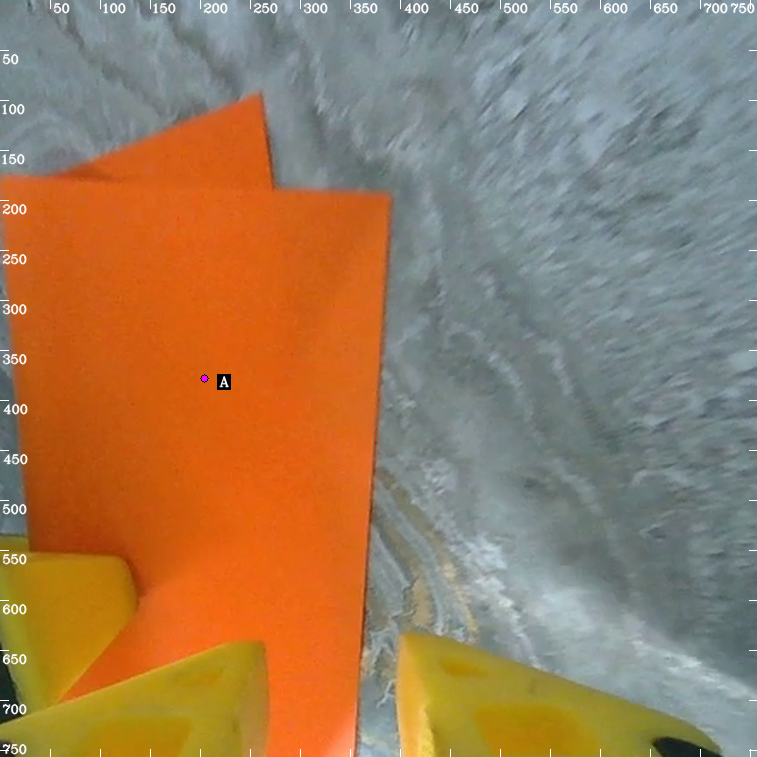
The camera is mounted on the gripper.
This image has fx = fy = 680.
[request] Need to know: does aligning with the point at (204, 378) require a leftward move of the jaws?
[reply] Yes
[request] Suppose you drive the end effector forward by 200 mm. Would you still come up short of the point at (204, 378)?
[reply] No
